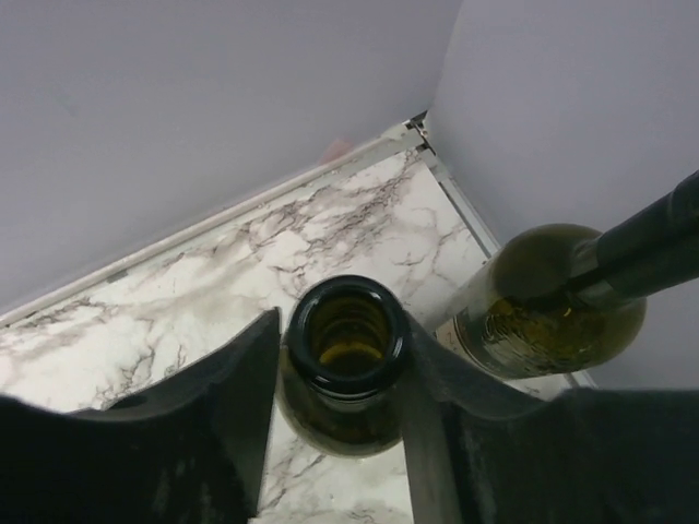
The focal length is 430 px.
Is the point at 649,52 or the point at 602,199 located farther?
the point at 602,199

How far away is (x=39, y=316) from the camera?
1.241 ft

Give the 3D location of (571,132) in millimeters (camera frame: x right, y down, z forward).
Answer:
(161, -97, 311)

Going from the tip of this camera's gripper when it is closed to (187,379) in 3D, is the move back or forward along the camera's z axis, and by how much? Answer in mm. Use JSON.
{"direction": "back", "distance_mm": 62}

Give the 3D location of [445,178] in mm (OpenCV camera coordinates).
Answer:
(98, -92, 454)

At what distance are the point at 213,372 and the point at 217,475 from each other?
22mm

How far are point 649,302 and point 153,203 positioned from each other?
40.6 cm

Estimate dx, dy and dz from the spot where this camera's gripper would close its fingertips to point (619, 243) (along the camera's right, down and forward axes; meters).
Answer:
(0.101, -0.027, 0.001)

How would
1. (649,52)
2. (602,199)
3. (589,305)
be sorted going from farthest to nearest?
1. (602,199)
2. (649,52)
3. (589,305)

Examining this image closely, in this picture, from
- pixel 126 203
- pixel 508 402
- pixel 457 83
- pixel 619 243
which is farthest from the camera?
pixel 457 83

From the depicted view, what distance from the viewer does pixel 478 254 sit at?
0.416m

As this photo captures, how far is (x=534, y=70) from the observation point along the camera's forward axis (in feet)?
1.033

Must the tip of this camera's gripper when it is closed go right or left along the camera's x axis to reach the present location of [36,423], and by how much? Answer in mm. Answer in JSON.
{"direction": "left", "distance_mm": 23}

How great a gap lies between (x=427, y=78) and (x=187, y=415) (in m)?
0.418

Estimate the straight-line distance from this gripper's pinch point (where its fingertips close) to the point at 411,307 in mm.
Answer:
255

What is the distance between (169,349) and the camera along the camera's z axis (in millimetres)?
375

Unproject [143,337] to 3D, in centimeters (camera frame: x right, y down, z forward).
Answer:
(-18.5, 6.4, 37.7)

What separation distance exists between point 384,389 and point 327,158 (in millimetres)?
349

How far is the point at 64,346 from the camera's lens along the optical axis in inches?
14.62

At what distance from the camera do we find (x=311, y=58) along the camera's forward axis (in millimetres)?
314

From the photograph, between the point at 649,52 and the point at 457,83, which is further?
the point at 457,83

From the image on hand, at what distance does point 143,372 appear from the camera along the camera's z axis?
0.367 meters

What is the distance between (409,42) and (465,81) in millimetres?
71

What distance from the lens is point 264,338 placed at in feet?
0.380

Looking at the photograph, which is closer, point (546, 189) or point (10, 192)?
point (10, 192)

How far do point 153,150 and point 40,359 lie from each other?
215 mm

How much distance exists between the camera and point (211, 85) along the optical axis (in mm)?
289
